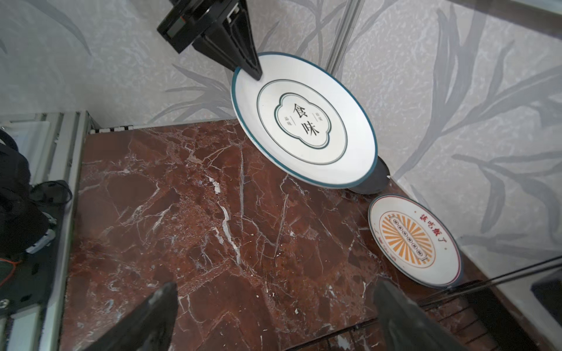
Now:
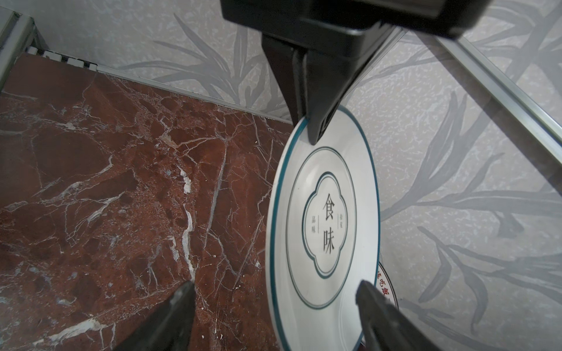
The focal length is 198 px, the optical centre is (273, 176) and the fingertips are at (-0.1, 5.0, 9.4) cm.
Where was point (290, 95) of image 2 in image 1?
[222, 61]
